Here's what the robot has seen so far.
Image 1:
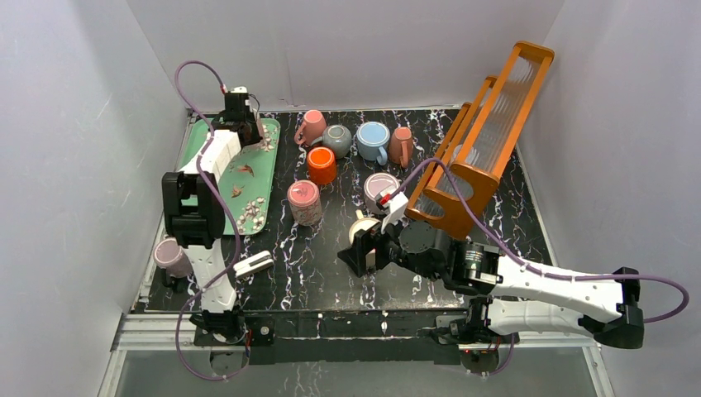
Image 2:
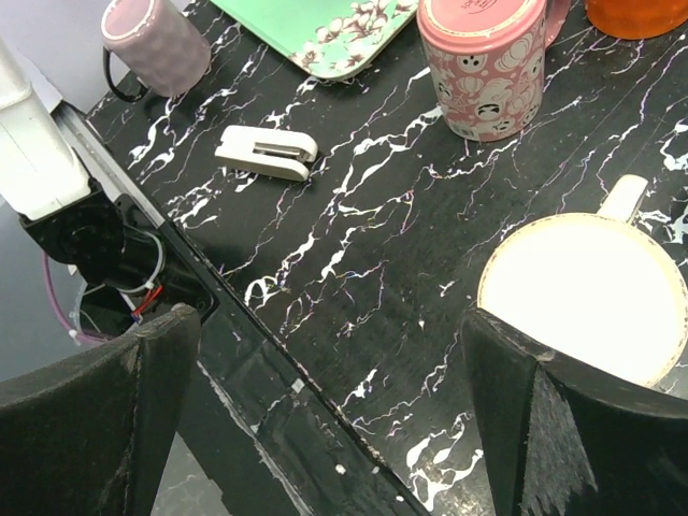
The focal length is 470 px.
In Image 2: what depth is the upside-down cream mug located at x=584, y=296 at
23.5 cm.

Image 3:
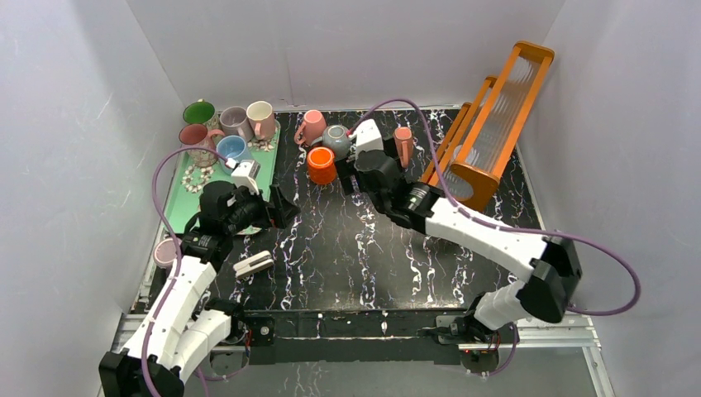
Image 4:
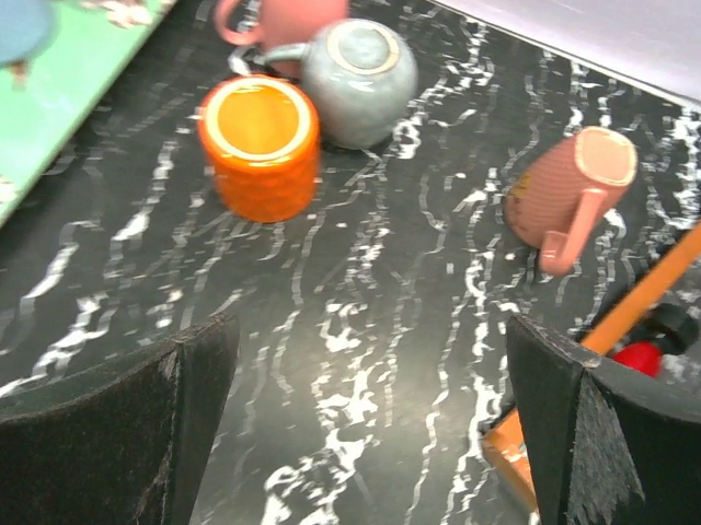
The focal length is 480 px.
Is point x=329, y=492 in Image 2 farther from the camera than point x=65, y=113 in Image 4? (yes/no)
No.

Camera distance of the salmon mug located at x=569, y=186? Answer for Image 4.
35.3 cm.

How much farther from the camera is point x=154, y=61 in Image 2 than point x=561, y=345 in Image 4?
40.7 cm.

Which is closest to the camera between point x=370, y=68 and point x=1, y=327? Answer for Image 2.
Point x=370, y=68.

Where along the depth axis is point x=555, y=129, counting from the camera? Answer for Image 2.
38.3 cm.

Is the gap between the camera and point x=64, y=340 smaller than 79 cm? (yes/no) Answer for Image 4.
Yes.

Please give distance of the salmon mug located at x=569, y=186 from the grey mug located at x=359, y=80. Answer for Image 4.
18.2 cm.

